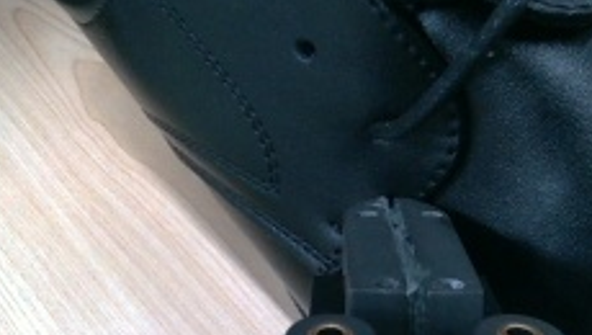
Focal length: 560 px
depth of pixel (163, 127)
Roughly 17.1 cm.
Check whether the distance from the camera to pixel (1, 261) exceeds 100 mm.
Yes.
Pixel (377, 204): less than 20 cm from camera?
Yes.
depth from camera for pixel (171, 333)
Roughly 17.9 cm.
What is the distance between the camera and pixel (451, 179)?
Roughly 9.6 cm.
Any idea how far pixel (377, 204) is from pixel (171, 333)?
Roughly 10.1 cm.
